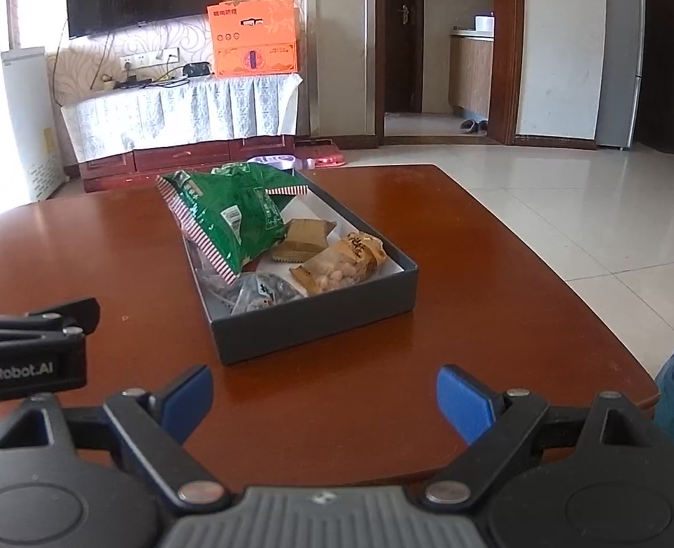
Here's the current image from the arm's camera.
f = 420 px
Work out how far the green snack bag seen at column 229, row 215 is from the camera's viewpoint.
about 41 cm
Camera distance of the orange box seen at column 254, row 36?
about 182 cm
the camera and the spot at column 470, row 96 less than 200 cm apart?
no
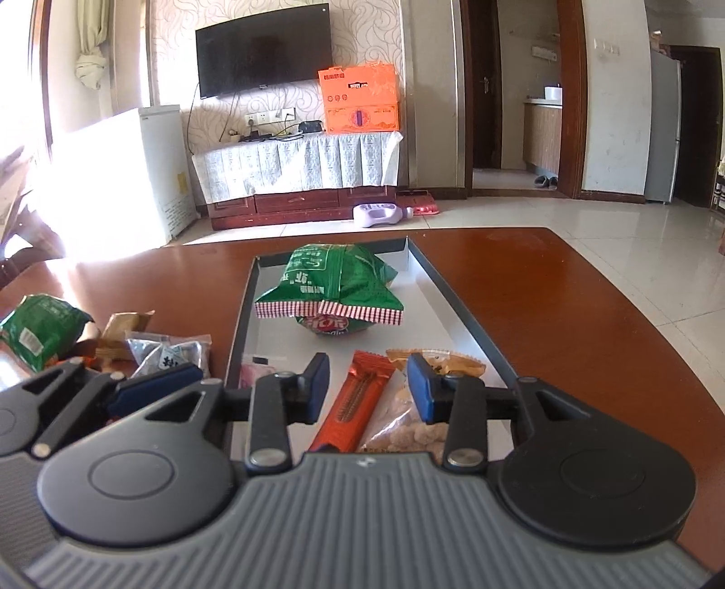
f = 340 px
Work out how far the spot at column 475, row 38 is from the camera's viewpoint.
about 296 cm
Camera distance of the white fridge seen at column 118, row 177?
about 171 cm
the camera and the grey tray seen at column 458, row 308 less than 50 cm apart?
yes
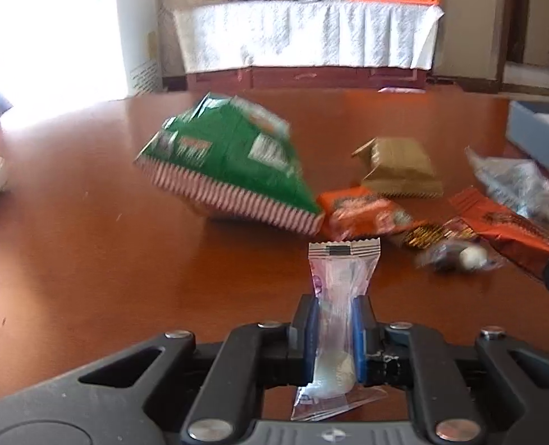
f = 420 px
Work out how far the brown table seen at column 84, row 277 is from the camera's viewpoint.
about 27 cm
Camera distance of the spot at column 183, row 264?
about 27 cm
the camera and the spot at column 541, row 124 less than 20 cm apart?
no
